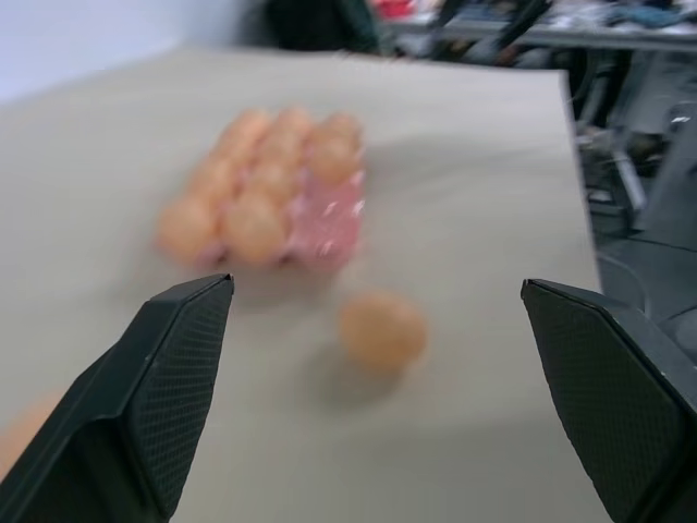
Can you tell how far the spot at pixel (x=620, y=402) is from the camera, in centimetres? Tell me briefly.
Depth: 6.7 cm.

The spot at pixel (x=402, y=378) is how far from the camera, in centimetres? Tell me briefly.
Roughly 22.0 cm.

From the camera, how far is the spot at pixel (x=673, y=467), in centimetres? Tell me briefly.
5.8 cm.

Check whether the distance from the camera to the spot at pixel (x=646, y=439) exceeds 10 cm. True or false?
false

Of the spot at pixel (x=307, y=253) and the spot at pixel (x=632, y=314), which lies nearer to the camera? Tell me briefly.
Should be the spot at pixel (x=632, y=314).

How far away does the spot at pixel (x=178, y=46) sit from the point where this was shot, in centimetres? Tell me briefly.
89.6 cm from the camera.

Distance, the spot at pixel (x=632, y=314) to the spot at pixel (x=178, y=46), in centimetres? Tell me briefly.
Best guess: 103.1 cm.

